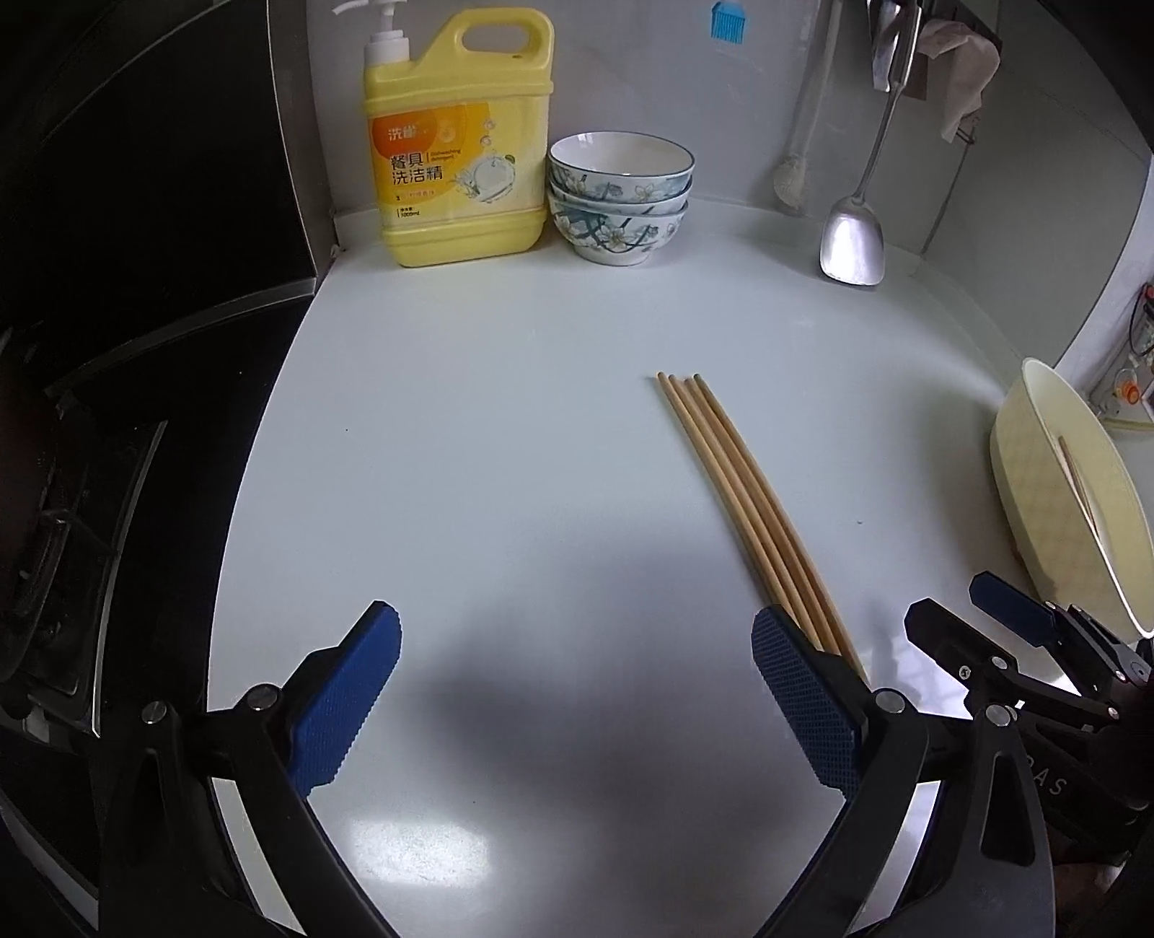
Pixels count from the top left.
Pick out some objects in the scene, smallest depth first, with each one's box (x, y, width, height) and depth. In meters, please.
- wooden chopstick: [693, 374, 172, 305]; 0.174 m
- wooden chopstick: [657, 372, 140, 249]; 0.209 m
- floral ceramic bowl: [547, 180, 145, 37]; 0.289 m
- floral ceramic bowl: [548, 188, 136, 78]; 0.305 m
- floral ceramic bowl: [548, 131, 147, 73]; 0.313 m
- metal spatula: [820, 1, 102, 285]; 0.349 m

